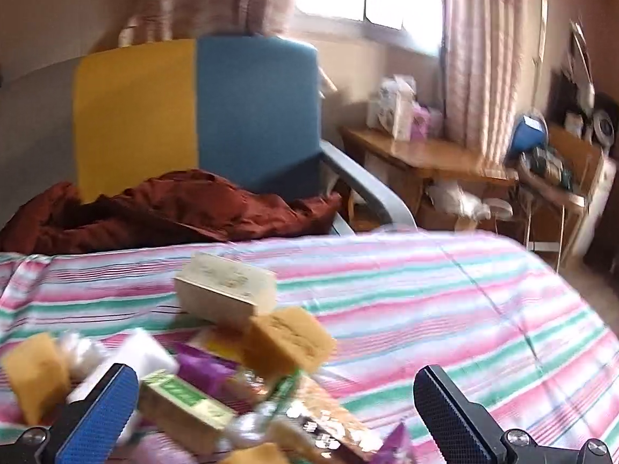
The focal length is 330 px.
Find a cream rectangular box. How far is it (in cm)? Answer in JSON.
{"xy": [226, 291], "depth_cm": 32.5}
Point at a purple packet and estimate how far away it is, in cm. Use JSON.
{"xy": [393, 463], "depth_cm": 18.0}
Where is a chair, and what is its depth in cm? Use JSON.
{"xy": [137, 114], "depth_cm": 82.2}
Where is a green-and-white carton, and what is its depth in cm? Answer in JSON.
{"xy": [186, 404], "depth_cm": 22.1}
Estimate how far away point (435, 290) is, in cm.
41.7
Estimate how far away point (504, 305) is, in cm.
39.1
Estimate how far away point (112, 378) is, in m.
0.093
